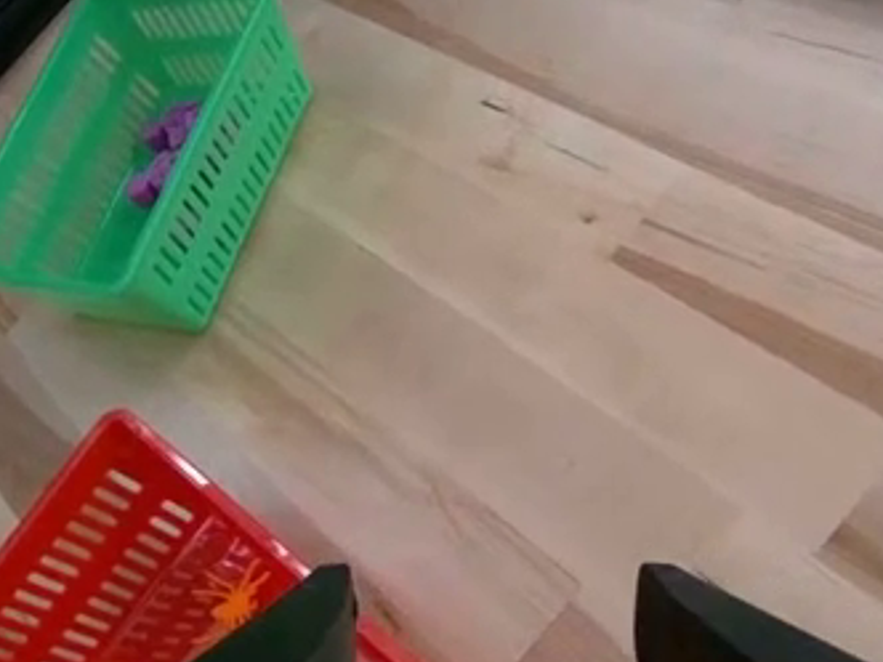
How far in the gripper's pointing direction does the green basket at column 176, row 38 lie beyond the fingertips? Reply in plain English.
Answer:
Around 32.4 centimetres forward.
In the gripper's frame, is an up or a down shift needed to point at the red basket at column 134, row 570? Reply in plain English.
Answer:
To aim directly at the red basket at column 134, row 570, the end effector must shift, in its own frame, down.
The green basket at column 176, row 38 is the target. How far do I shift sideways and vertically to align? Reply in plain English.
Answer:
12.2 centimetres left and 9.4 centimetres up should do it.
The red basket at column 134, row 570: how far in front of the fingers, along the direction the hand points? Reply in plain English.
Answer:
The red basket at column 134, row 570 is 17.5 centimetres ahead.
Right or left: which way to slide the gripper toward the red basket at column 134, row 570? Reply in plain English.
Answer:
Confirmed: left.
